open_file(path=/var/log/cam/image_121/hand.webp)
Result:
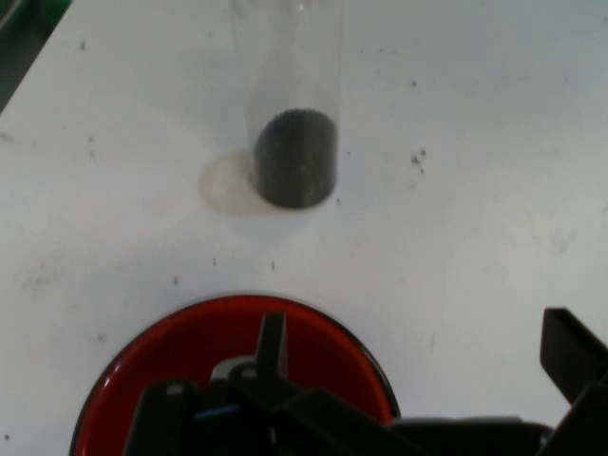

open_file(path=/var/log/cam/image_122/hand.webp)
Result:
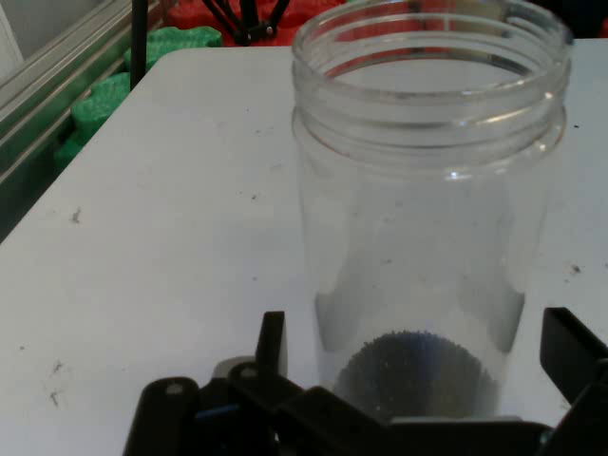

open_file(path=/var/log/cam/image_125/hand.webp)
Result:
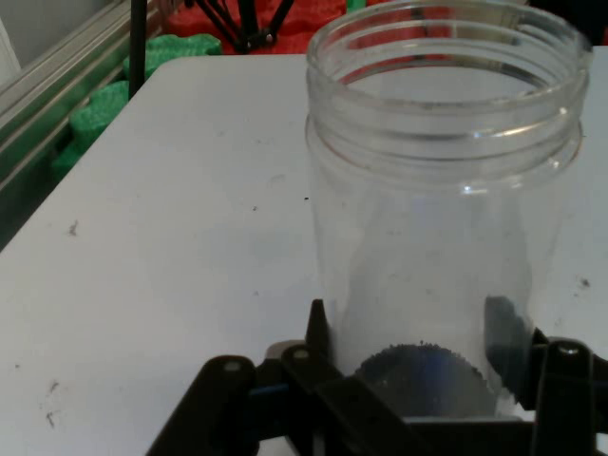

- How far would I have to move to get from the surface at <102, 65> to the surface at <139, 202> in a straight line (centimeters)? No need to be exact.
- around 40 centimetres
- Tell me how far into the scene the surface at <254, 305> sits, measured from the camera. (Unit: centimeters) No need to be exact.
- around 32 centimetres
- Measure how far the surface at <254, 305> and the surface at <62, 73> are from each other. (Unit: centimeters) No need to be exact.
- around 47 centimetres
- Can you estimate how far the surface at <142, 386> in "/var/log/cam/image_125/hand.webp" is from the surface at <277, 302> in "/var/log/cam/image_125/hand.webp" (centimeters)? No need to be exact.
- around 8 centimetres
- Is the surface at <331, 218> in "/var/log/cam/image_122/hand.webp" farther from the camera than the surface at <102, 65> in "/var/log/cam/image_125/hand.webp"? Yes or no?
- no
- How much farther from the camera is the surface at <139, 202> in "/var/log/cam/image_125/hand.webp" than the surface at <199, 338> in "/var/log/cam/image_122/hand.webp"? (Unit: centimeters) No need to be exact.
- 11 centimetres
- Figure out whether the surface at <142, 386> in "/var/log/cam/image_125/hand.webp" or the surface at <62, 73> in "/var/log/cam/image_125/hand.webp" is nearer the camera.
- the surface at <142, 386> in "/var/log/cam/image_125/hand.webp"
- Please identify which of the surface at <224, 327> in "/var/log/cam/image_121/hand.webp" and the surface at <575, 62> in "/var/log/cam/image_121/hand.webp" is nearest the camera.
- the surface at <224, 327> in "/var/log/cam/image_121/hand.webp"
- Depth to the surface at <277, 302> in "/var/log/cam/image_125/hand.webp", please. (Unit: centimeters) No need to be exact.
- around 32 centimetres
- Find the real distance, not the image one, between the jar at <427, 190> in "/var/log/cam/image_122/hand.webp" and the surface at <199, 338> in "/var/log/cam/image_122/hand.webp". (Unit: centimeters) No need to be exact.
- around 21 centimetres
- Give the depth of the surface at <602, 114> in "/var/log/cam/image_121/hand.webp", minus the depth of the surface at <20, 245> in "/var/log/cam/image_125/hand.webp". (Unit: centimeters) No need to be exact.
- 9 centimetres
